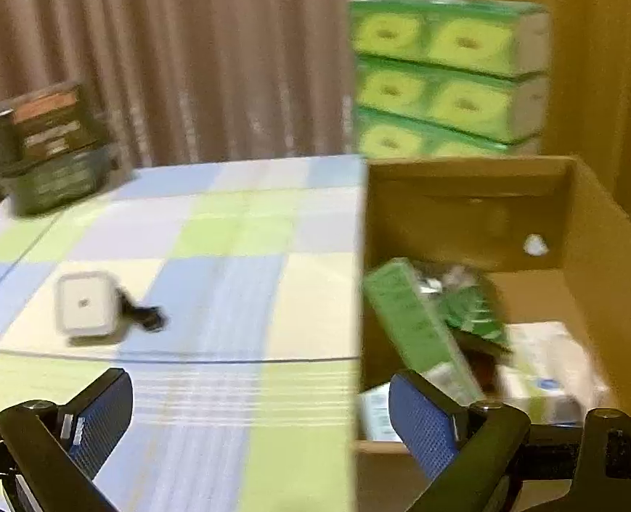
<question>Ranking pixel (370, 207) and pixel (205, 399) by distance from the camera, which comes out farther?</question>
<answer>Pixel (370, 207).</answer>
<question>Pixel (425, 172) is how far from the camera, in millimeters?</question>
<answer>485 mm.</answer>
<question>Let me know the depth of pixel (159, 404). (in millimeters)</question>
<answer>420 mm.</answer>
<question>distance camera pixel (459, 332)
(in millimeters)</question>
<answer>371 mm.</answer>
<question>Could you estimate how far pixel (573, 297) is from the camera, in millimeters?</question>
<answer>489 mm.</answer>
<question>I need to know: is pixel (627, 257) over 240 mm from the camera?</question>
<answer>Yep.</answer>
